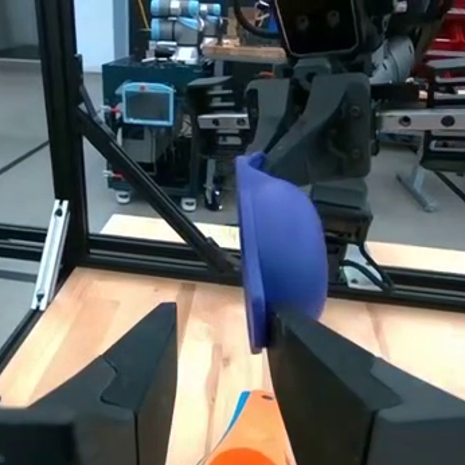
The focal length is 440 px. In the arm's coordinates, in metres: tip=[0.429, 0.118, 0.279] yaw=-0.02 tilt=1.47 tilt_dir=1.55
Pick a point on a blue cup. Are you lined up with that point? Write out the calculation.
Blue cup: pixel (285, 249)
Spot straight below the gripper: below the image
Error right in the image ≈ 0.018 m
Error up in the image ≈ 0.012 m
Image right, in the arm's axes = (cos(yaw), sin(yaw)) = (cos(-0.02), sin(-0.02)) = (1.000, -0.020)
Image up, in the arm's axes = (-sin(yaw), cos(yaw)) = (0.020, 1.000)
Move = error right × image right + error up × image up = 0.018 × (1.000, -0.020) + 0.012 × (0.020, 1.000) = (0.018, 0.012) m
Goal = tip + move = (0.429, 0.118) + (0.018, 0.012) = (0.447, 0.130) m
Length of the move = √(0.018² + 0.012²) = 0.022 m
Lined up (within 0.02 m)? 0.022 ≥ 0.02, so no
